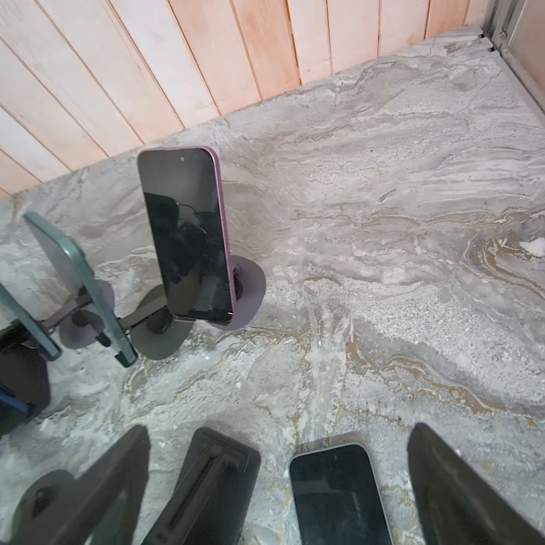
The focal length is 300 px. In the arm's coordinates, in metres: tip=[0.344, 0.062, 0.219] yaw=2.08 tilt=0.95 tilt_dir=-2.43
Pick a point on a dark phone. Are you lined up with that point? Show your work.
Dark phone: at (339, 509)
Spot straight below the gripper: (338, 429)
Gap right in the picture ≈ -0.002 m
Gap up in the picture ≈ -0.054 m
Picture right, in the arm's axes = (cos(yaw), sin(yaw)) = (cos(2.08), sin(2.08)) = (-0.487, 0.873)
Picture up, in the arm's axes = (-sin(yaw), cos(yaw)) = (-0.873, -0.487)
Move = gap right × picture right + gap up × picture up = -0.002 × (-0.487, 0.873) + (-0.054) × (-0.873, -0.487) = (0.048, 0.025) m
New position = tip + move = (0.344, 0.062) + (0.048, 0.025) = (0.392, 0.087) m
Length of the move = √(0.048² + 0.025²) = 0.054 m
Lined up (within 0.02 m)? 0.054 ≥ 0.02, so no
